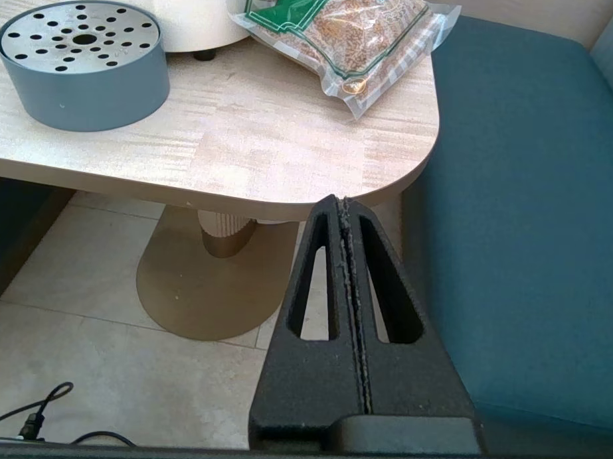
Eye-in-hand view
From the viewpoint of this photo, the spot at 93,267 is 105.1 cm away.
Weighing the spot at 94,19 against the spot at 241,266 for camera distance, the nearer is the spot at 94,19.
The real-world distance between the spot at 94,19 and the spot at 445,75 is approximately 93.3 cm.
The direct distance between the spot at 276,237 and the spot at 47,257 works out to 57.9 cm.
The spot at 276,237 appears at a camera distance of 115.6 cm.
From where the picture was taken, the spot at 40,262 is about 104.9 cm away.
